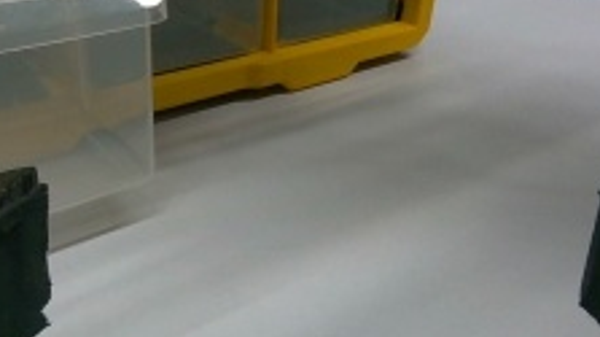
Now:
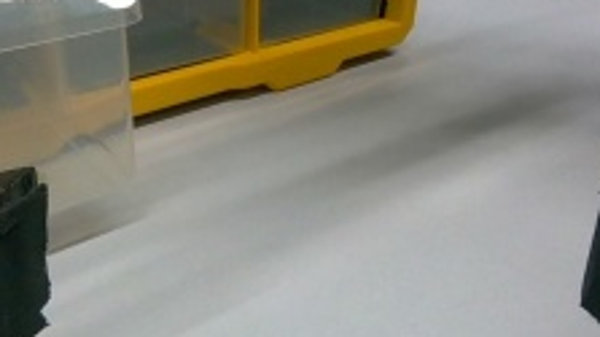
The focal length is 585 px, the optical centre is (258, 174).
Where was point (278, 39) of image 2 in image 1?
[295, 39]
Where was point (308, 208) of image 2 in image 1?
[321, 208]
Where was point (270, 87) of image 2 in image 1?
[286, 87]
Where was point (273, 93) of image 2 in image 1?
[288, 92]
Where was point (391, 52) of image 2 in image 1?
[406, 55]
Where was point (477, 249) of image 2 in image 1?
[489, 254]
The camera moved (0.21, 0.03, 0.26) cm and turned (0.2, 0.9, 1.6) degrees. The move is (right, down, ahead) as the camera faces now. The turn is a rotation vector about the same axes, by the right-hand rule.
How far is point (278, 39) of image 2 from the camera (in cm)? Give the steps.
In image 1: (295, 39)
Lens distortion: small
With the camera's turn undone = (295, 39) rotated by (-0.2, -0.9, -1.6) degrees = (282, 40)
Parallax in x = 282 − 278 = 4 px, too small to triangulate
Estimated depth ≈ 35.9 cm
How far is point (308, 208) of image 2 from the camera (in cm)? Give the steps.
In image 1: (321, 208)
Lens distortion: small
With the camera's turn undone = (321, 208) rotated by (-0.2, -0.9, -1.6) degrees = (313, 208)
Parallax in x = 313 − 308 = 5 px, too small to triangulate
Estimated depth ≈ 25.3 cm
